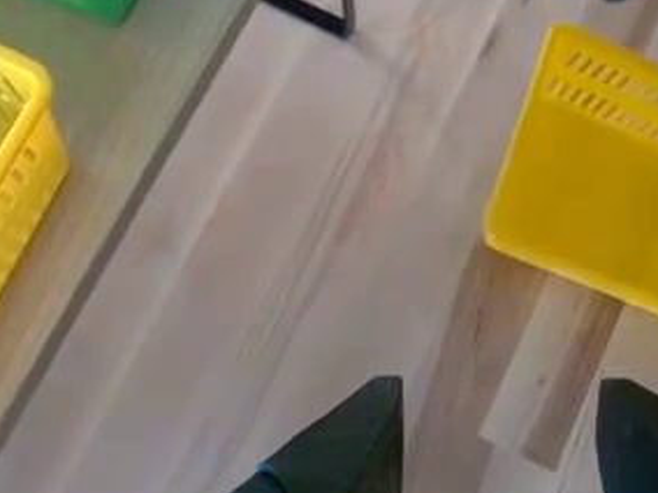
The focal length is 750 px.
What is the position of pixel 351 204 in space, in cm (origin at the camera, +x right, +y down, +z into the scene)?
(1.3, -2.2, 41.5)

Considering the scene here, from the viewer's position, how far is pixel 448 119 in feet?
1.39

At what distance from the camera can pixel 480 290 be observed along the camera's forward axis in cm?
39.9

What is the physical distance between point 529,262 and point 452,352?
0.209ft

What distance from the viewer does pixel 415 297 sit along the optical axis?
40.1cm

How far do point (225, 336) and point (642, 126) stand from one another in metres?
0.25

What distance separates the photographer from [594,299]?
39.3 centimetres

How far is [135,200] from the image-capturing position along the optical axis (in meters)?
0.27

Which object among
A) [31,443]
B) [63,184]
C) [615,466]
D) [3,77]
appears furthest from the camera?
[31,443]

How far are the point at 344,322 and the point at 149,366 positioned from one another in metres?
0.10

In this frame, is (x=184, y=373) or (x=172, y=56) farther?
(x=184, y=373)

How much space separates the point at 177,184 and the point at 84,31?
14.8 centimetres

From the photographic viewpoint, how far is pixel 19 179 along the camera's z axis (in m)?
0.23

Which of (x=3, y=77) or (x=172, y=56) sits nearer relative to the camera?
(x=3, y=77)

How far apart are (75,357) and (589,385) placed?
0.27 metres

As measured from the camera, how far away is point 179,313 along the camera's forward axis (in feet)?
1.33

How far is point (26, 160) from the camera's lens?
226 millimetres

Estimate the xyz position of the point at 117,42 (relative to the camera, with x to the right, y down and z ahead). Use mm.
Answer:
(-72, -71, 280)

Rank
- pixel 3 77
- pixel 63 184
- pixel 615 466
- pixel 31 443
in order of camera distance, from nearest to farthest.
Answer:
1. pixel 615 466
2. pixel 3 77
3. pixel 63 184
4. pixel 31 443

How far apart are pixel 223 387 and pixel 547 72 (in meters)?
0.23

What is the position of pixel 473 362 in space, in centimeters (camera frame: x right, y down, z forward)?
(7.7, 6.2, 39.0)

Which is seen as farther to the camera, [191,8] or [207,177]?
[207,177]

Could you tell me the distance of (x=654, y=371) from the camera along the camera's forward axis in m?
0.38
